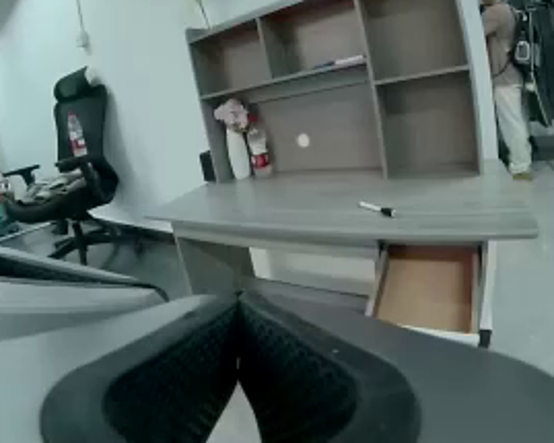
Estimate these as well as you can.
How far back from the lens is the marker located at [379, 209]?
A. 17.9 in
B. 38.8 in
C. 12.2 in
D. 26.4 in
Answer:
D
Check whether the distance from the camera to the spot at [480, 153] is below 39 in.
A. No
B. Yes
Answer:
B
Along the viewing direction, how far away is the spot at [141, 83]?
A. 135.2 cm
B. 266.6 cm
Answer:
A
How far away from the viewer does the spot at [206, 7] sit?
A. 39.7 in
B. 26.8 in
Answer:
A
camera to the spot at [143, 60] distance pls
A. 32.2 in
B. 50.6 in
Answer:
B
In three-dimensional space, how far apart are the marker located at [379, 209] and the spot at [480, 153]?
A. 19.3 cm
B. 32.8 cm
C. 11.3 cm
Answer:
B
